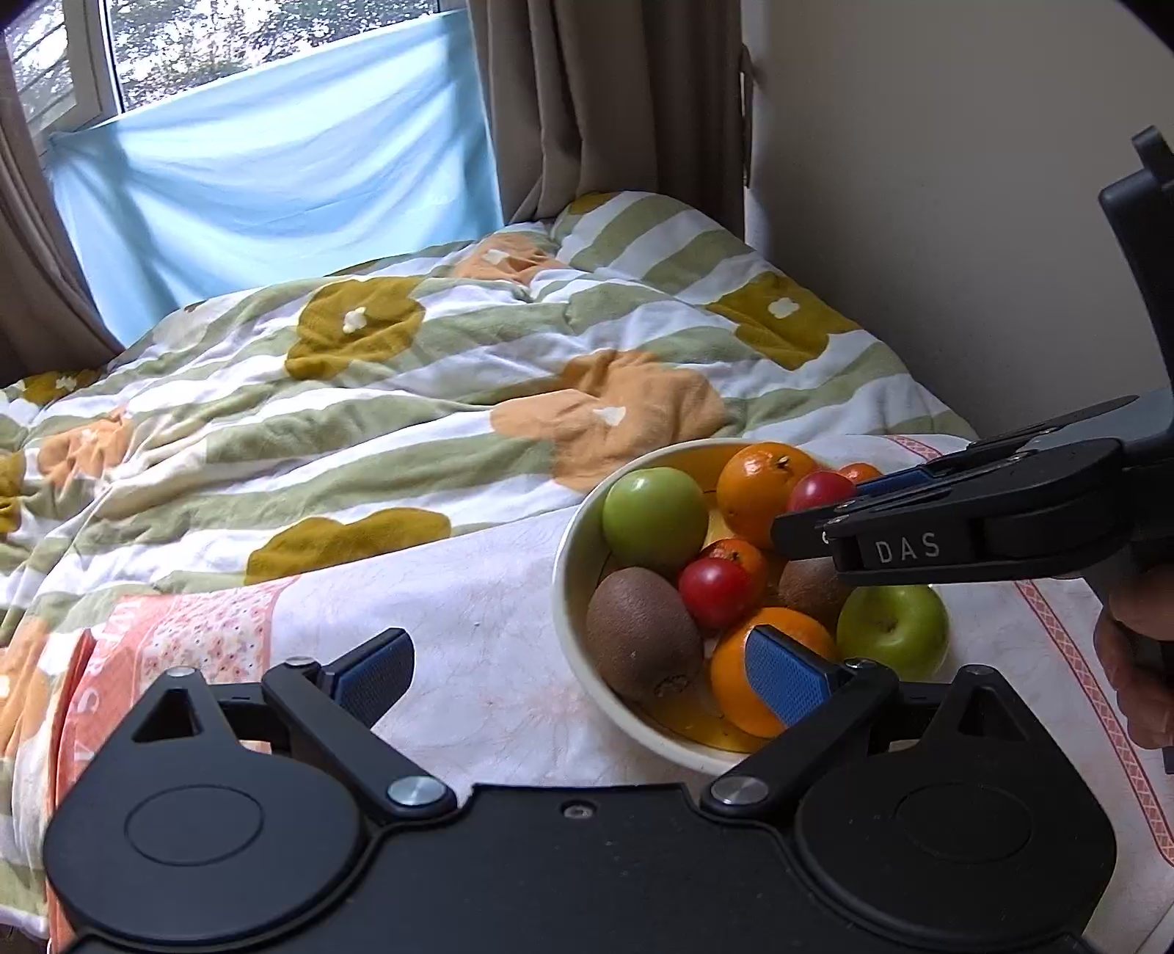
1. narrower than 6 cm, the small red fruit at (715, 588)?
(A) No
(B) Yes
(B) Yes
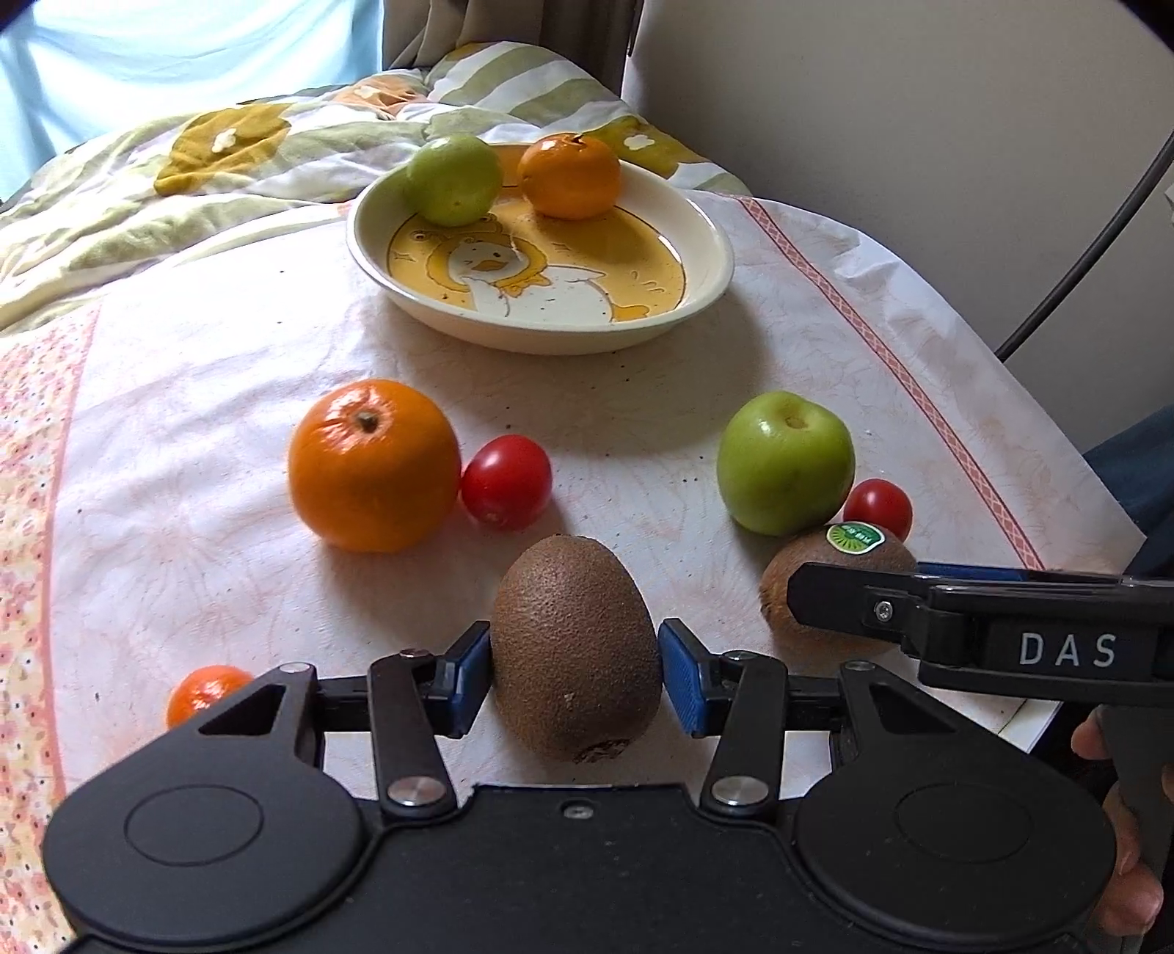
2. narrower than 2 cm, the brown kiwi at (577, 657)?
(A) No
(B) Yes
(A) No
